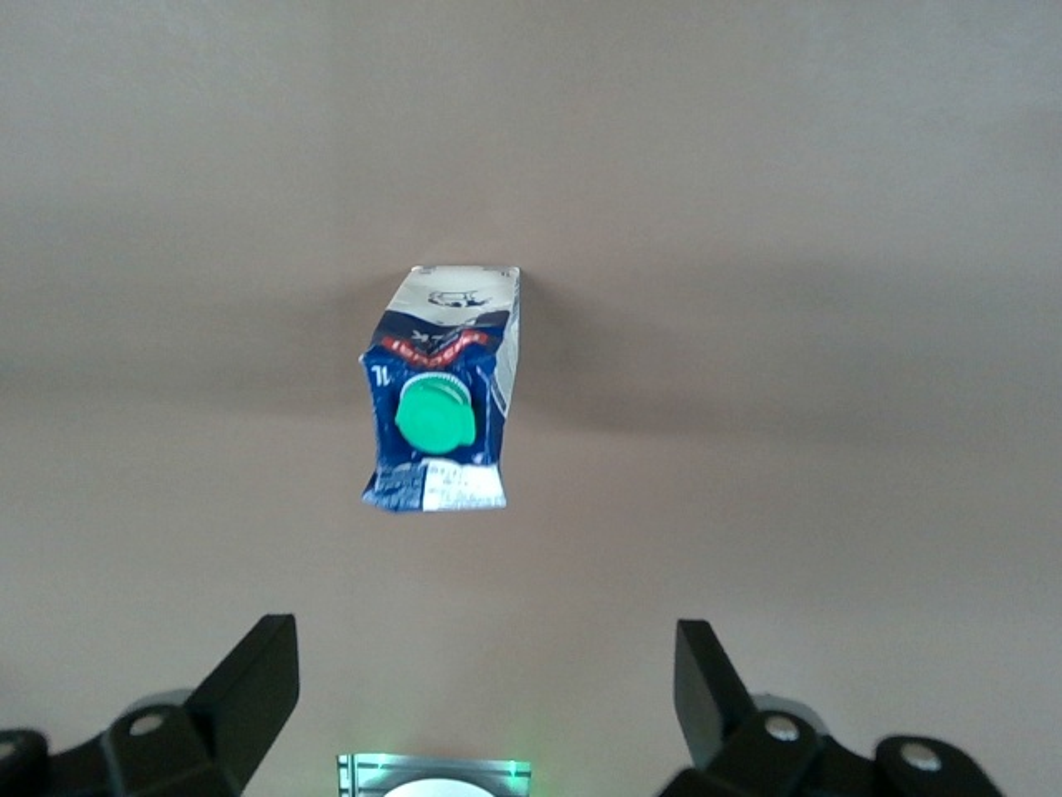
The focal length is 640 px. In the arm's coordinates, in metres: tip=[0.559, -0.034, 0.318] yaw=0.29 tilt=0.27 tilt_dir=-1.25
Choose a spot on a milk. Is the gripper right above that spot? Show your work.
Milk: at (443, 414)
Spot straight below the gripper: (505, 418)
Gap right in the picture ≈ -0.025 m
Gap up in the picture ≈ 0.010 m
Picture right, in the arm's axes = (cos(yaw), sin(yaw)) = (cos(0.29), sin(0.29)) = (0.958, 0.286)
Picture up, in the arm's axes = (-sin(yaw), cos(yaw)) = (-0.286, 0.958)
Move = gap right · picture right + gap up · picture up = -0.025 · (0.958, 0.286) + 0.010 · (-0.286, 0.958) = (-0.027, 0.002) m
New position = tip + move = (0.559, -0.034) + (-0.027, 0.002) = (0.532, -0.032) m
Length of the move = √((-0.027)² + 0.002²) = 0.027 m
Lined up (within 0.02 m)? 0.027 ≥ 0.02, so no
